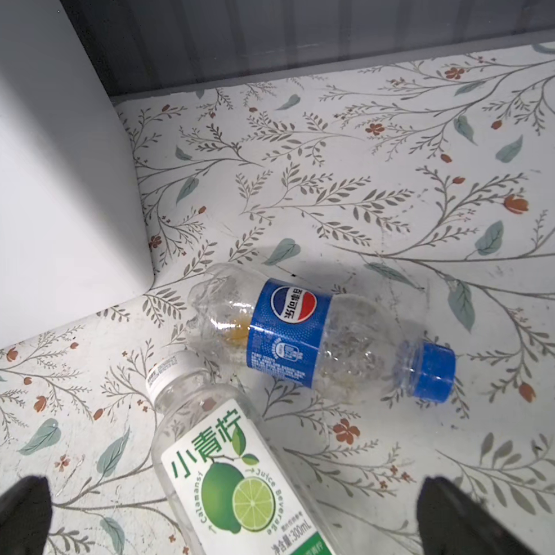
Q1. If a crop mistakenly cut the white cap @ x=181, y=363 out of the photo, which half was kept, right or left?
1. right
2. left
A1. 1

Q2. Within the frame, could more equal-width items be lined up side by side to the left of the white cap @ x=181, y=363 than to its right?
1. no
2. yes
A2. 1

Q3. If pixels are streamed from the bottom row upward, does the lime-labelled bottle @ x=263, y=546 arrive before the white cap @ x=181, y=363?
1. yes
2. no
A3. 1

